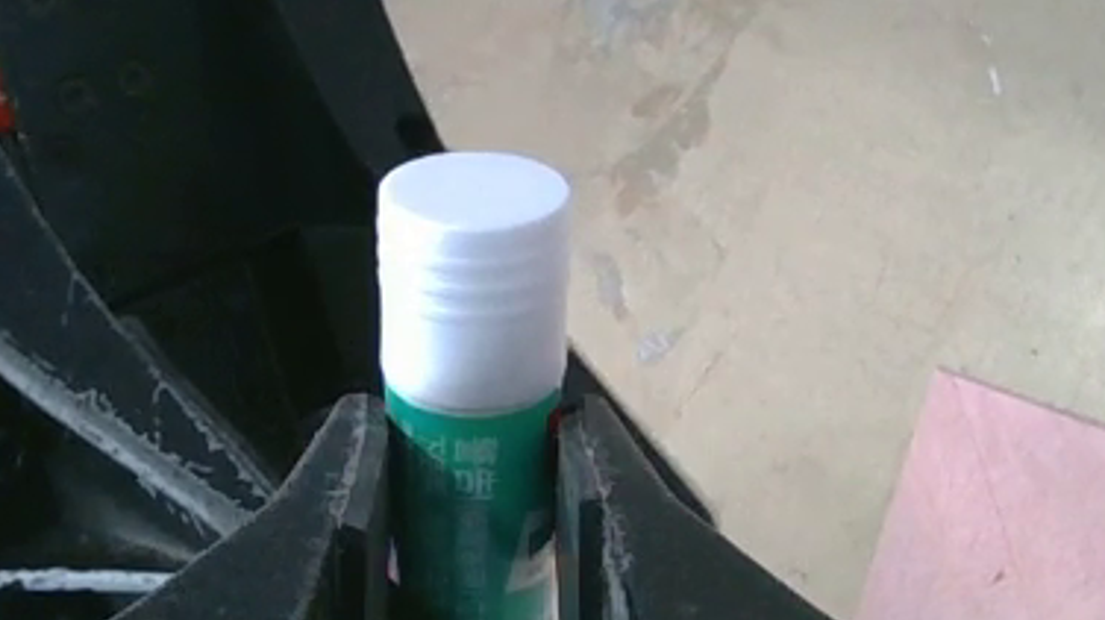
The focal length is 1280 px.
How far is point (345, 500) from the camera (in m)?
0.12
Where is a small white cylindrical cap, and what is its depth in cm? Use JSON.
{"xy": [471, 207], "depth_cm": 12.6}
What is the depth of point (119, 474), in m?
0.17
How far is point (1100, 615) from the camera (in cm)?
31.5
